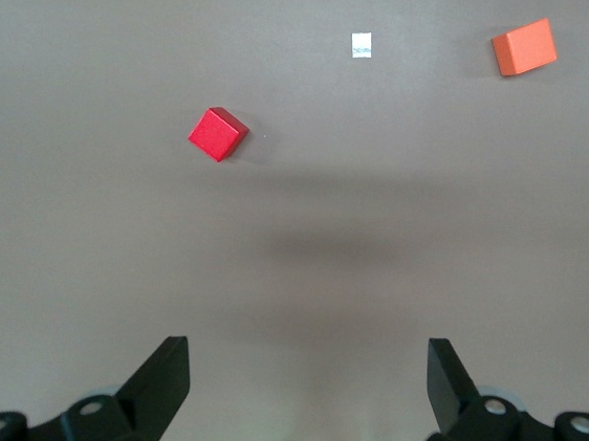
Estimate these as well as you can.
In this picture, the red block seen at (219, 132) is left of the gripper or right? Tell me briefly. Left, judging by the image.
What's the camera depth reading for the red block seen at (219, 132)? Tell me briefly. Roughly 0.498 m.
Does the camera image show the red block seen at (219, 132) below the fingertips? No.
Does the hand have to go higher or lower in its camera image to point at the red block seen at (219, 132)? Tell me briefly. Looks like up.
